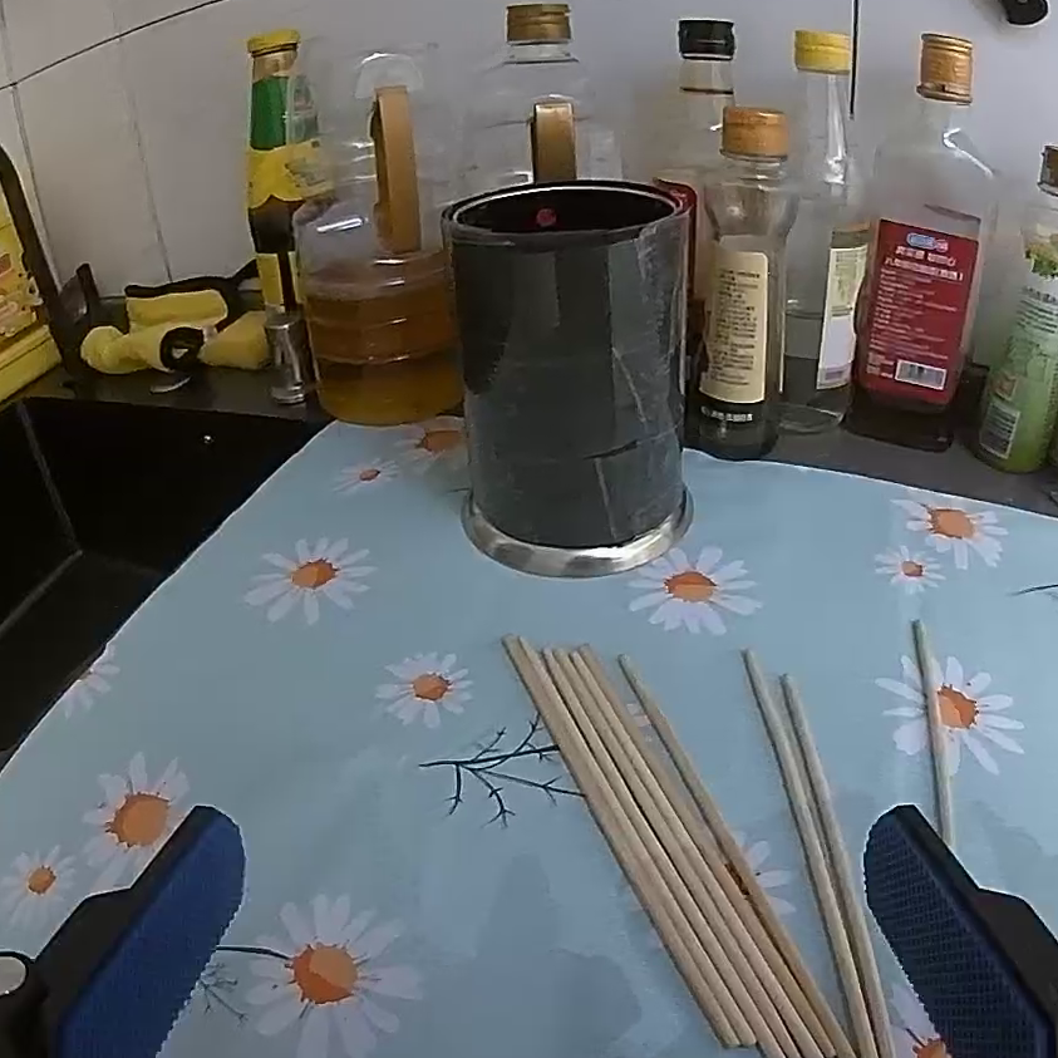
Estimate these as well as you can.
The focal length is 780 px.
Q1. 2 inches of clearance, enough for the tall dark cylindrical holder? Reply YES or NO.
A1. NO

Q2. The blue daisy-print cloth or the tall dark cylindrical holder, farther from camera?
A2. the tall dark cylindrical holder

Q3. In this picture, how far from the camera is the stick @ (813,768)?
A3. roughly 10.8 inches

